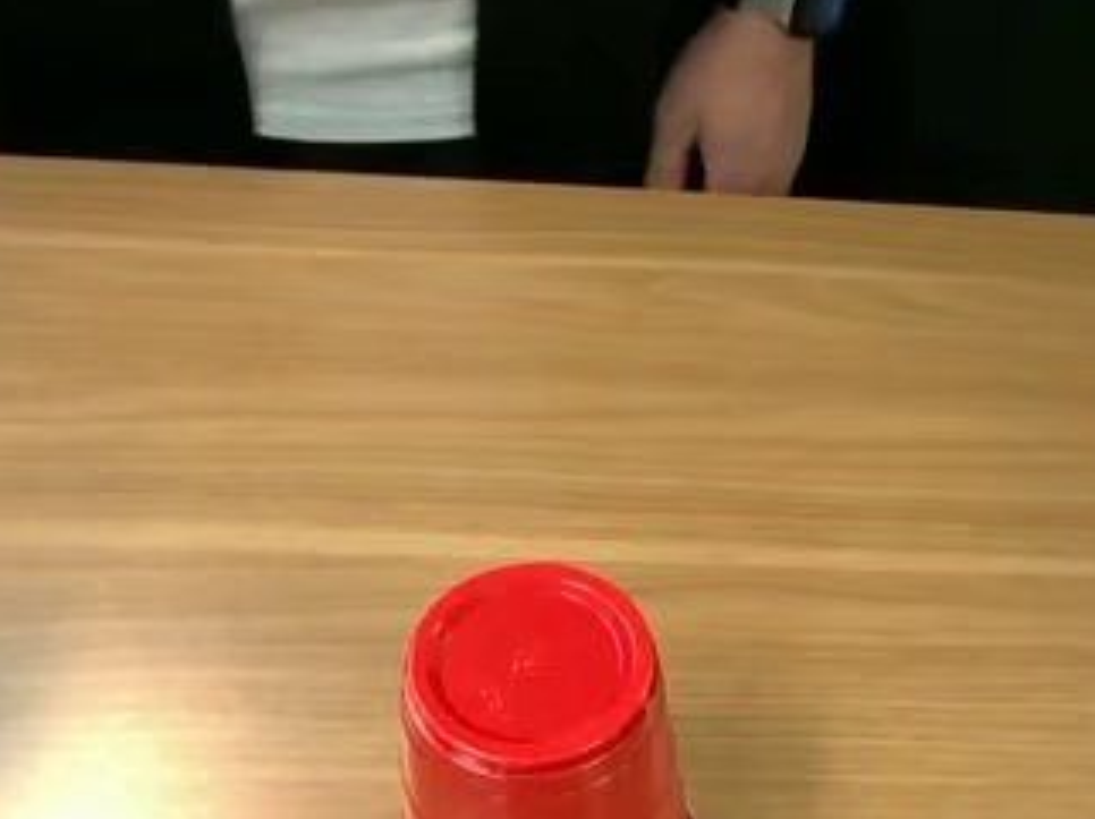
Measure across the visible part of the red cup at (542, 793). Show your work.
True span ~ 7.3 cm
Opposite edges: (406, 793), (681, 793)
Apparent span = 681 - 406 = 275 px
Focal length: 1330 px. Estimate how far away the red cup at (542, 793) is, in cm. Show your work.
Depth = focal length * true span / apparent span = 1330 * 7.3 / 275 = 35.3 cm
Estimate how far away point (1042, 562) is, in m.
0.513
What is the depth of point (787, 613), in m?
0.487
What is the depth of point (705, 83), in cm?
67.0
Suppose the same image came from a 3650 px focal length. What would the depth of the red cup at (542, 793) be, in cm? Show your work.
Depth = focal length * true span / apparent span = 3650 * 7.3 / 275 = 96.9 cm
